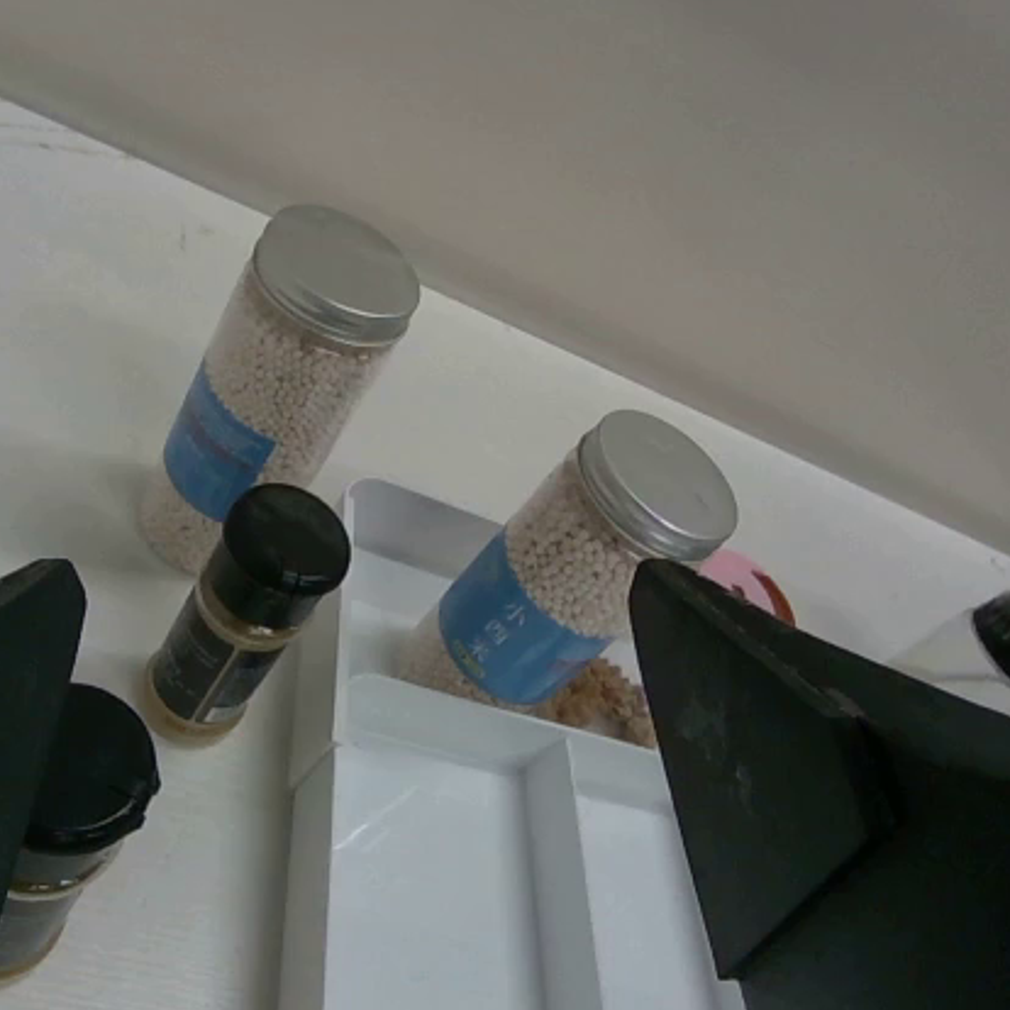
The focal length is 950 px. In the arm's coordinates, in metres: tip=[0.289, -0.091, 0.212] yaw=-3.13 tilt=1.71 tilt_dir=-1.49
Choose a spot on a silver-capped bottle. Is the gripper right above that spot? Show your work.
Silver-capped bottle: at (584, 564)
Where the gripper would land: (40, 1002)
Error right in the picture ≈ 0.120 m
Error up in the picture ≈ 0.117 m
Picture right, in the arm's axes = (cos(yaw), sin(yaw)) = (cos(-3.13), sin(-3.13)) = (-1.000, -0.012)
Picture up, in the arm's axes = (-sin(yaw), cos(yaw)) = (0.012, -1.000)
Move = error right × picture right + error up × picture up = 0.120 × (-1.000, -0.012) + 0.117 × (0.012, -1.000) = (-0.119, -0.118) m
Target = tip + move = (0.289, -0.091) + (-0.119, -0.118) = (0.170, -0.209) m
Distance to move = √((-0.119)² + (-0.118)²) = 0.168 m
Lined up (within 0.02 m)? 0.168 ≥ 0.02, so no
